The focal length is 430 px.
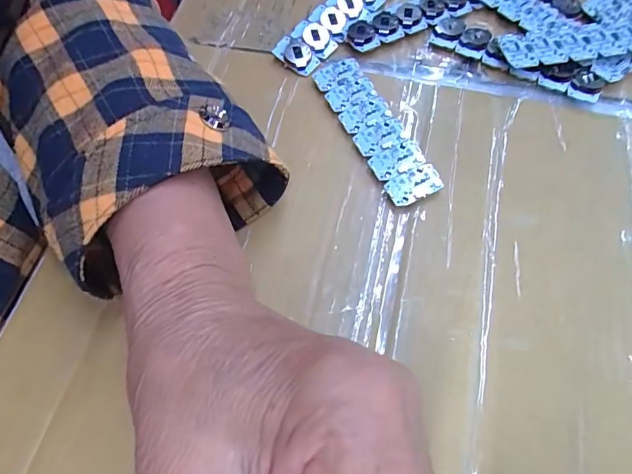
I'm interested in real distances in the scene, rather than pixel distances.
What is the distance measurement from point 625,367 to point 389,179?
142 mm

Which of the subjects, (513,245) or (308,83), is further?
(308,83)

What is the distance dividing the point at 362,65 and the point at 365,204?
0.335ft

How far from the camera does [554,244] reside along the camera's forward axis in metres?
0.218

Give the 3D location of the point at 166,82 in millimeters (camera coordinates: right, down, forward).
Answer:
(-70, -72, 203)

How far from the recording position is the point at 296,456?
4.05 inches

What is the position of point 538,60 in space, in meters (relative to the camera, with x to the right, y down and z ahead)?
(0.133, -0.106, 0.256)

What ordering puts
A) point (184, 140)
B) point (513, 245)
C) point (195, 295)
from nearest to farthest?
point (195, 295), point (184, 140), point (513, 245)

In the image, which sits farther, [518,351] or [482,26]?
[482,26]

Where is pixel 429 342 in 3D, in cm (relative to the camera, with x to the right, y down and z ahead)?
(5.3, 5.0, 20.1)

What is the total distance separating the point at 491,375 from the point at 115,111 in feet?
0.666

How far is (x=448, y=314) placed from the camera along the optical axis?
0.207 meters

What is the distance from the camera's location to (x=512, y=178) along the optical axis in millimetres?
237

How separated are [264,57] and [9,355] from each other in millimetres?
223

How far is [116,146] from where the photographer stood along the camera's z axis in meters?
0.175

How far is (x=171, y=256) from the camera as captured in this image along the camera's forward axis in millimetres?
154

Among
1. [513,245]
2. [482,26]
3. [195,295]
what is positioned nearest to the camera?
[195,295]

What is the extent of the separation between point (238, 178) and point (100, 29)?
9.5 centimetres

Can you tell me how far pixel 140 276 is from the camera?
148 mm

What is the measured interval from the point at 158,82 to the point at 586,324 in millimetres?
231

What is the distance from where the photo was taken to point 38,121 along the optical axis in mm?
190

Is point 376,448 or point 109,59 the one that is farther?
point 109,59

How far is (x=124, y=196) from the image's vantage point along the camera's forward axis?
16.4 cm
